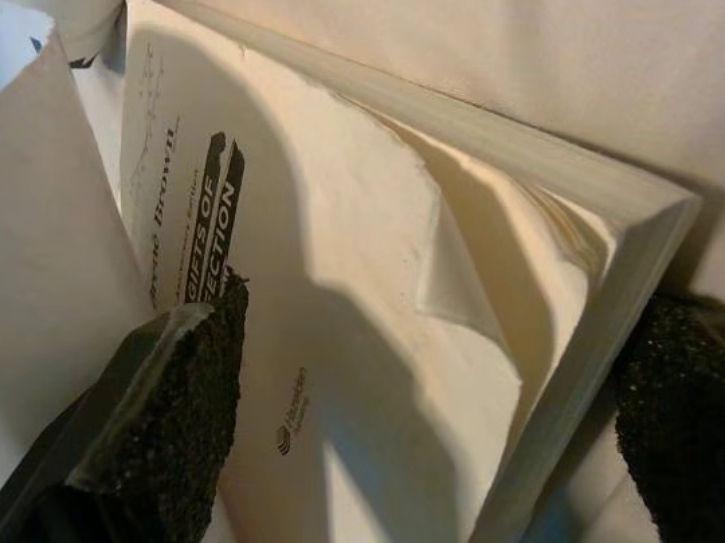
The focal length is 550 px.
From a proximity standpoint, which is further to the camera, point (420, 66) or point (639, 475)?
point (420, 66)

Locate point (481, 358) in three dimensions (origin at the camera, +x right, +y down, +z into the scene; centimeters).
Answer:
(1.5, 1.1, 6.9)

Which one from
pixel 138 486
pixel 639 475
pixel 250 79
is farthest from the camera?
pixel 250 79

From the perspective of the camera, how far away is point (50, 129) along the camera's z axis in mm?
78

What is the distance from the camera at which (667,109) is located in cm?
7.8

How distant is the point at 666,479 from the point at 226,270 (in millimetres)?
94

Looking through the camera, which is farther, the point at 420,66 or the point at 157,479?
the point at 420,66

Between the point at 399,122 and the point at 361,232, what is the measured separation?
18mm

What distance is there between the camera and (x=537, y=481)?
86 mm

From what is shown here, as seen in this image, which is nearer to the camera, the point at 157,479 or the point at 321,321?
the point at 157,479

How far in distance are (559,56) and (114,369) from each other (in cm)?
8.0

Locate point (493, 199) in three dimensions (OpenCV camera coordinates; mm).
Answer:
(17, -9, 71)

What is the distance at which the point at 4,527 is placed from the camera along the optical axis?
0.057 metres

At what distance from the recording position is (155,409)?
6.6 centimetres

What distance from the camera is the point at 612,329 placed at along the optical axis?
75mm

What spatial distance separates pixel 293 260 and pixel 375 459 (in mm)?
38

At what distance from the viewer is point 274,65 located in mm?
100

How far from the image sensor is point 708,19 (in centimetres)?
7.1

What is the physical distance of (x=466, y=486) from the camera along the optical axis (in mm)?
75

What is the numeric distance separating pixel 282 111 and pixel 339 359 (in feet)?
0.150

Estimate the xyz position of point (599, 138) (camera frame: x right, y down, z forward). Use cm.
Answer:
(3.8, -2.1, 8.6)

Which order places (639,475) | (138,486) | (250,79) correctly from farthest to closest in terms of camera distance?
(250,79) > (639,475) > (138,486)
